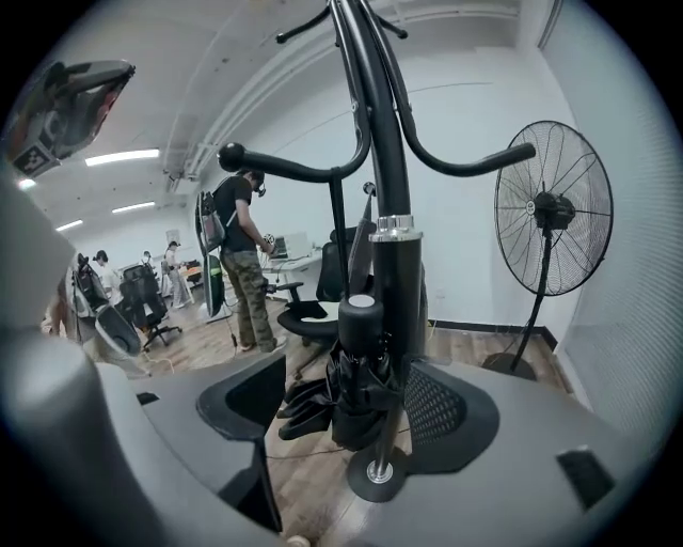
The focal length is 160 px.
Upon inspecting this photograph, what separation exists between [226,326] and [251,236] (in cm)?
158.7

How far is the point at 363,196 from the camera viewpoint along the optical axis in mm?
1356

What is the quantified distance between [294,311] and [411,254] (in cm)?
107.6

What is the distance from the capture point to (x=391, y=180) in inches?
5.09

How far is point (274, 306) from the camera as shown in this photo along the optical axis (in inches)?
94.35

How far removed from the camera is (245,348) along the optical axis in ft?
4.657

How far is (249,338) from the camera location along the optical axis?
1421 mm

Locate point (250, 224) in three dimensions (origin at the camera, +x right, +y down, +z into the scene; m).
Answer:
(-0.668, -0.367, 1.033)

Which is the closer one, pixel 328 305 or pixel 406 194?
pixel 406 194

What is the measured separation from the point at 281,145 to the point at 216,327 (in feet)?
8.510

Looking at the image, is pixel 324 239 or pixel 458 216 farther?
pixel 324 239

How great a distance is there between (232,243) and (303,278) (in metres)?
1.050

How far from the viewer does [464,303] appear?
116.4 centimetres

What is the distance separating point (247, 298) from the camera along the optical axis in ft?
3.843

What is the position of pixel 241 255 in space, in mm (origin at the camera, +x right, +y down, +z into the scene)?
(-749, -148, 1067)

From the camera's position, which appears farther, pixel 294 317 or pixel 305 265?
pixel 305 265

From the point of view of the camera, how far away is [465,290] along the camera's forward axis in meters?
1.133

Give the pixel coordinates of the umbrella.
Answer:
[356,373]
